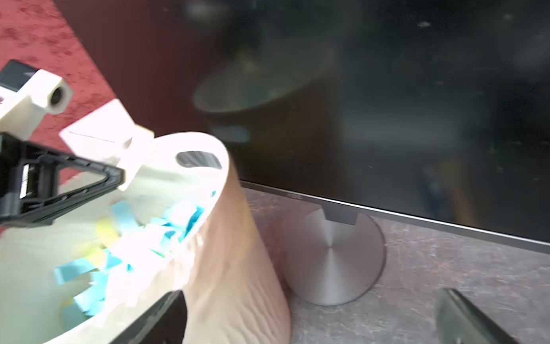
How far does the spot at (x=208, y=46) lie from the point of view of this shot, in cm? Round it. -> 30 cm
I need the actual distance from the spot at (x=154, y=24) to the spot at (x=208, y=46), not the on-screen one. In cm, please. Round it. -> 7 cm
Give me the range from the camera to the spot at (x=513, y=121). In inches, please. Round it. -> 8 in
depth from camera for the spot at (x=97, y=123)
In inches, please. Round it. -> 28 in
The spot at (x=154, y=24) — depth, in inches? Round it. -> 12 in
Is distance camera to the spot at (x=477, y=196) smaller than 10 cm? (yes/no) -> No
